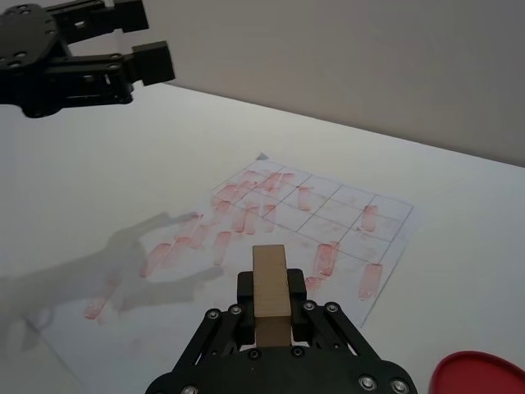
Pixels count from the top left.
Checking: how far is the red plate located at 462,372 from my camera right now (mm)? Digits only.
187

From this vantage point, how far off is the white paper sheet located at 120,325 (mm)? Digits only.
225

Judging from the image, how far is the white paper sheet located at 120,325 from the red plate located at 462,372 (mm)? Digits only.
219

